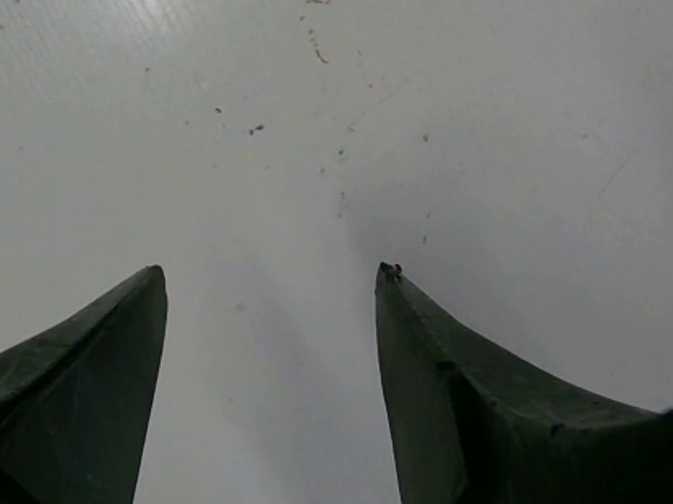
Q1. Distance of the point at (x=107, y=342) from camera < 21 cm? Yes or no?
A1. yes

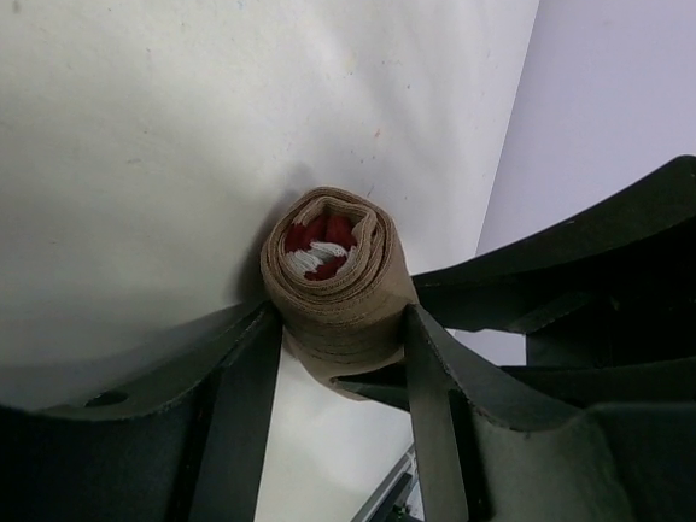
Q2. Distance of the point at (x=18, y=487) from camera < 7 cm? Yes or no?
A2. yes

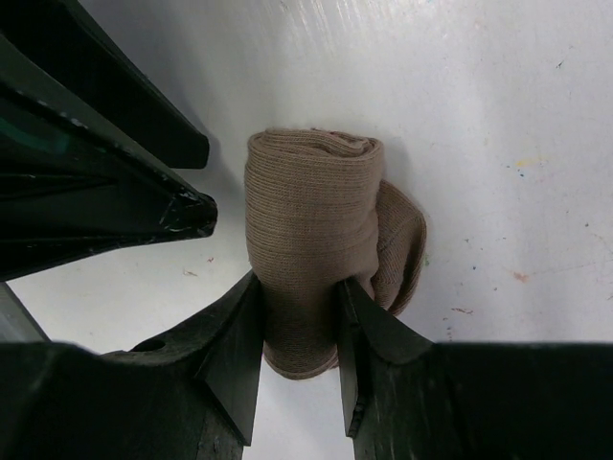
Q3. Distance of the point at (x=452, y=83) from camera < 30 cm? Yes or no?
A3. yes

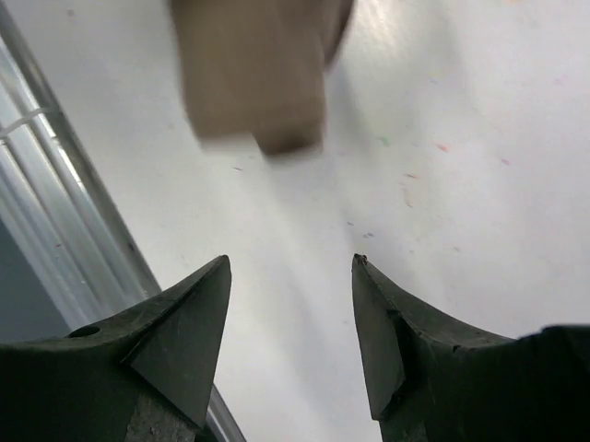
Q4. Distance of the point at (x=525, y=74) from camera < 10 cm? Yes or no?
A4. no

